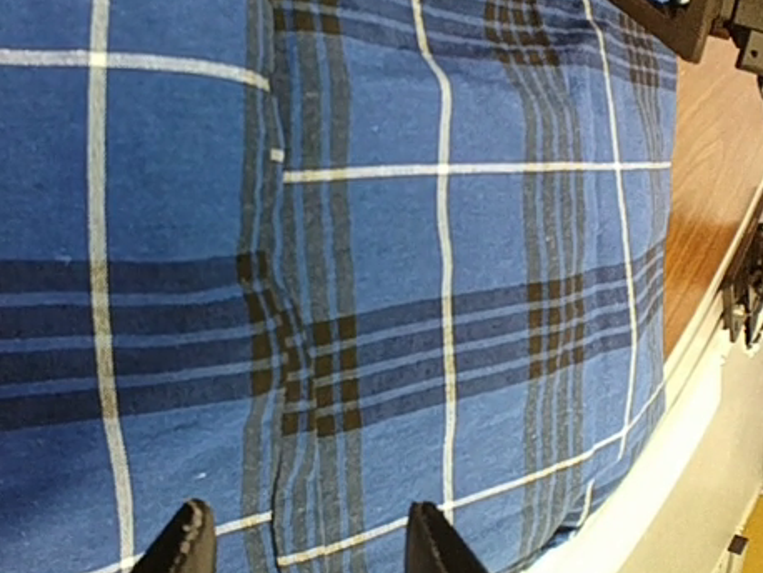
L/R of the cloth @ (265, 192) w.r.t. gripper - left
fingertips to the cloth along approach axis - 7 centimetres
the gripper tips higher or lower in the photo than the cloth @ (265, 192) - lower
